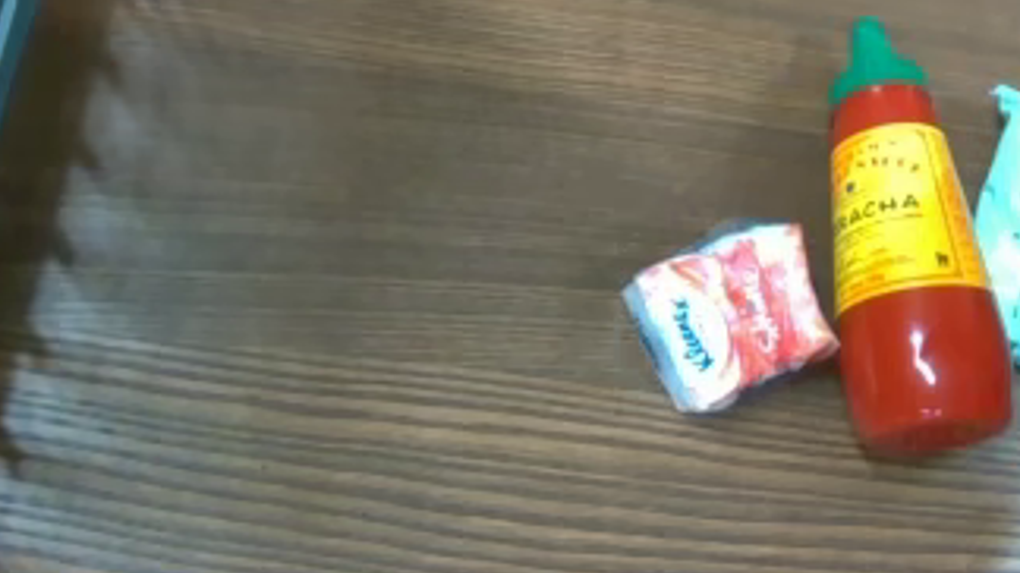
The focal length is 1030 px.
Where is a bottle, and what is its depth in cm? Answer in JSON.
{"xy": [917, 303], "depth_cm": 36.5}
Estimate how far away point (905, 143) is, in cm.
38.9
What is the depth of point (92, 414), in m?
0.355
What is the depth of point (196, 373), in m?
0.365
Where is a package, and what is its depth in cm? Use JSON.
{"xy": [728, 313], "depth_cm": 37.6}
